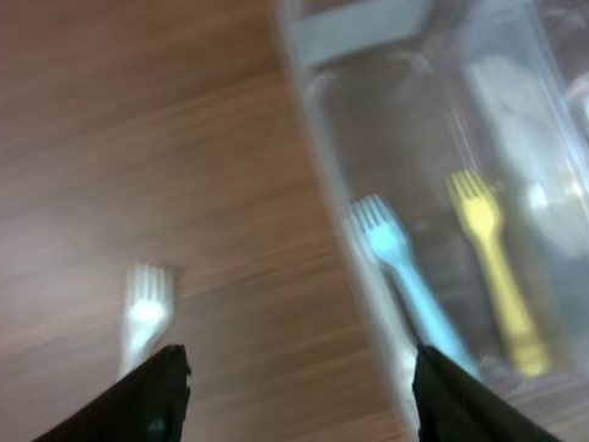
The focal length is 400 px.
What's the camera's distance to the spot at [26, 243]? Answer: Estimated at 322 mm.
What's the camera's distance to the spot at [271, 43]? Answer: Estimated at 332 mm.
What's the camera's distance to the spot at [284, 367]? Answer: Estimated at 301 mm.
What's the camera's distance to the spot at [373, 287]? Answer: Estimated at 305 mm.
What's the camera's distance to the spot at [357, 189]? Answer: Estimated at 314 mm.
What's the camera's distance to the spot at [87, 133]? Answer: Estimated at 331 mm.
